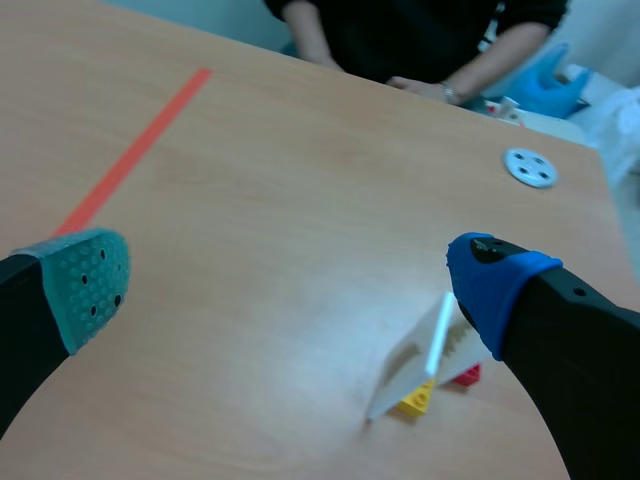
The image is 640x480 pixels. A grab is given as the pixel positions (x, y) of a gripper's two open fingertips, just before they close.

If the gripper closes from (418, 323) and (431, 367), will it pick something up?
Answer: No

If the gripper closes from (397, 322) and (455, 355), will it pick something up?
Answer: Yes

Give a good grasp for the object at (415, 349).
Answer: [[405, 332], [444, 357]]

